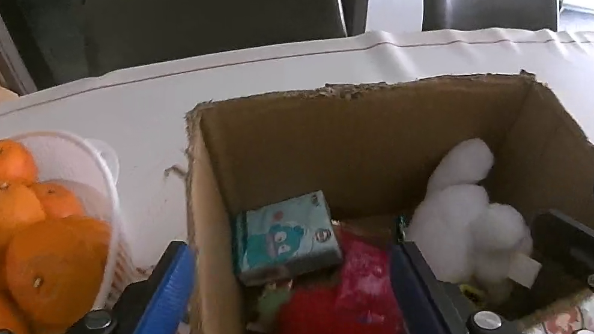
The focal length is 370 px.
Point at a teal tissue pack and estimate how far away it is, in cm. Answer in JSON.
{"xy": [287, 244], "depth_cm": 23.9}
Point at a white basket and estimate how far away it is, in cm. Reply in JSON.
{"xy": [98, 166], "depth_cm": 27.0}
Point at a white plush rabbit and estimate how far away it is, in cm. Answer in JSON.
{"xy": [471, 220], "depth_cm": 21.1}
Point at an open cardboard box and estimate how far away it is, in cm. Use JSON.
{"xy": [357, 118], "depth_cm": 21.7}
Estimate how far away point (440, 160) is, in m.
0.27
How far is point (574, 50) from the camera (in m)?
0.51
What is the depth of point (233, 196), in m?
0.26
